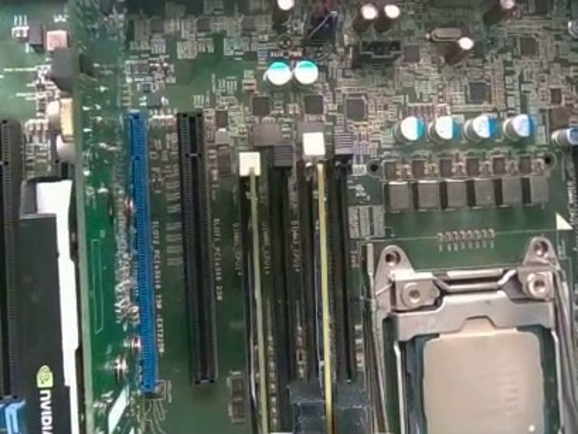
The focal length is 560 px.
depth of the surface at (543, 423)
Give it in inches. 7.9 inches.
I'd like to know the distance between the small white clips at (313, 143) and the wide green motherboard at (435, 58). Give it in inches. 2.4 inches.
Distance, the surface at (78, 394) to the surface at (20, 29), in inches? 5.0 inches.
